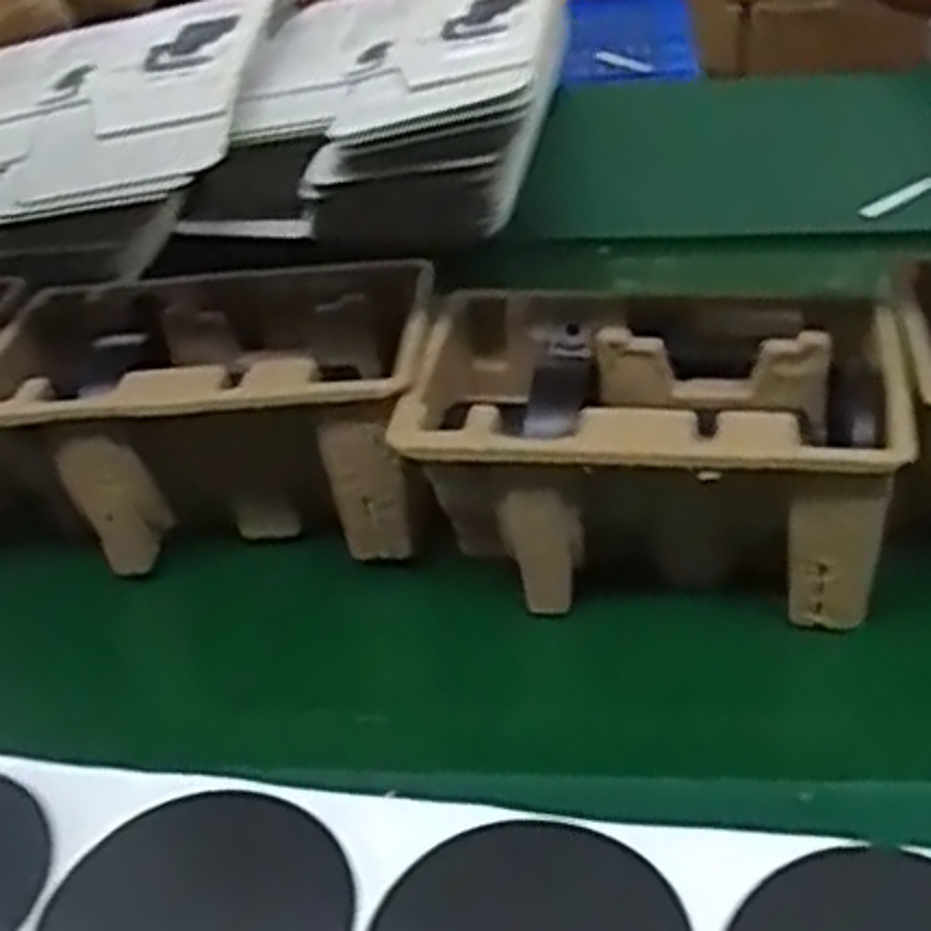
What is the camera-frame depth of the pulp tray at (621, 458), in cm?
61.6
